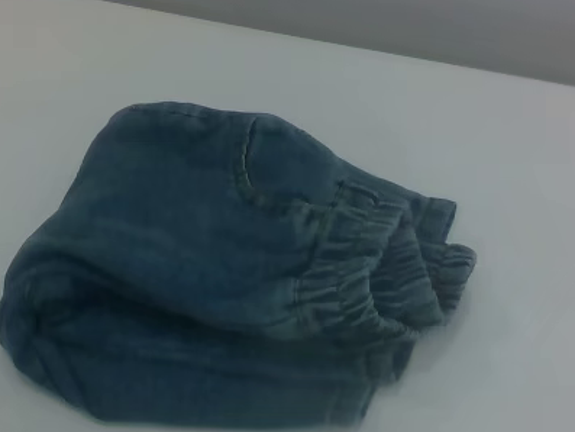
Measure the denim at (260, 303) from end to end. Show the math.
Physical span ≈ 24.1 cm
Edge pixels: (60, 206), (402, 372)
Span in the image = √((402 - 60)² + (372 - 206)²) = 380 px
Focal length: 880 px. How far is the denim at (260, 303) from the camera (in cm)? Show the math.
Distance from the camera = focal length · physical span / span in the image = 880 · 24.1 / 380 = 55.8 cm
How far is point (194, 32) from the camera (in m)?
0.794
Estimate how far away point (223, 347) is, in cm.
51.3
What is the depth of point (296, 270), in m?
0.499
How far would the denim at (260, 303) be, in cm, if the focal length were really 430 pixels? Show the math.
Distance from the camera = focal length · physical span / span in the image = 430 · 24.1 / 380 = 27.3 cm
